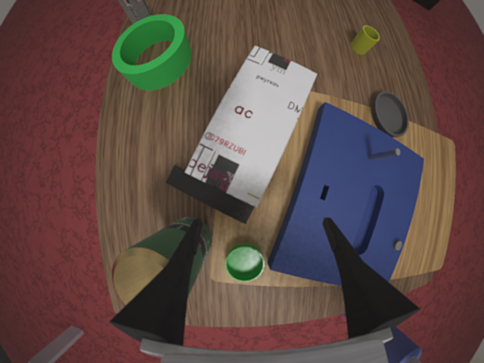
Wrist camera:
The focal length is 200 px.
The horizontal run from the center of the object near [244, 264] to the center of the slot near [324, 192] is 12 cm.
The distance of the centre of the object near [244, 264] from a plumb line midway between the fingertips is 7 cm.
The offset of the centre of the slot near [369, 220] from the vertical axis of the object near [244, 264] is 16 cm.
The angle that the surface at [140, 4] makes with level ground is 90°.
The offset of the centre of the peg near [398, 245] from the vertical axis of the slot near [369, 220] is 7 cm.
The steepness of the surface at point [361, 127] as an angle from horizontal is 0°.
